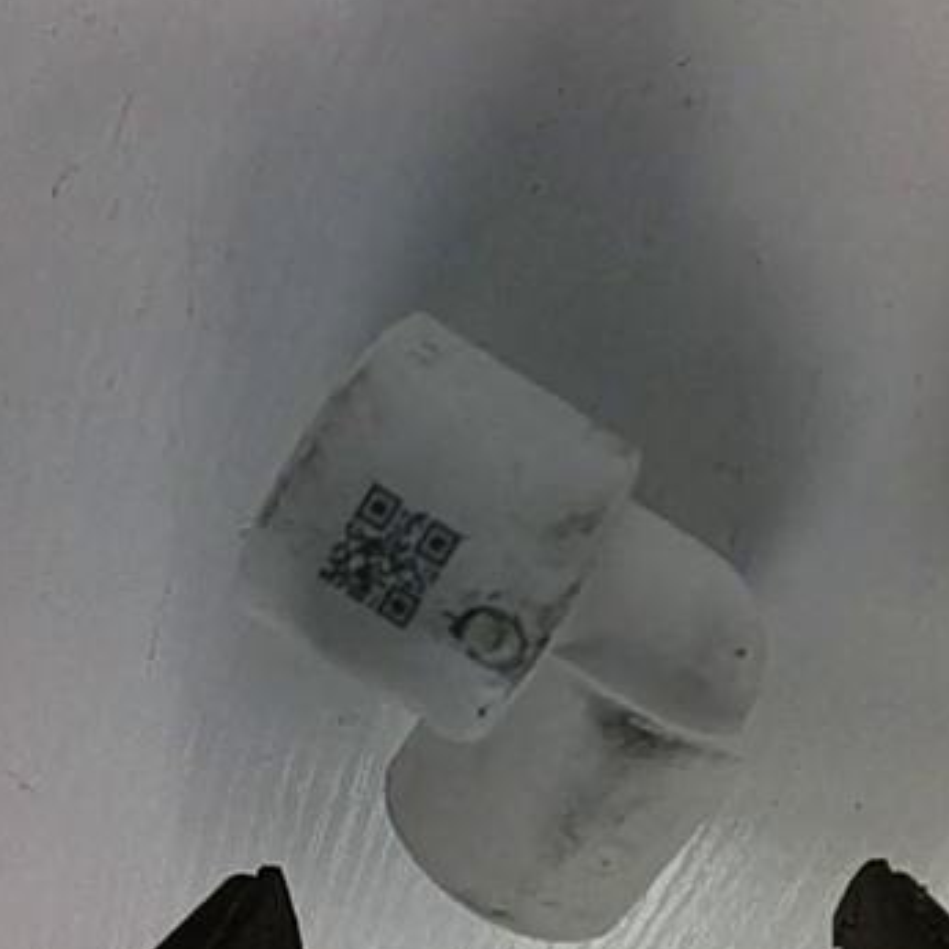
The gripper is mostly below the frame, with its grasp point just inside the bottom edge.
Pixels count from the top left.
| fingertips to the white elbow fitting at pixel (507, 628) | 0.038 meters |
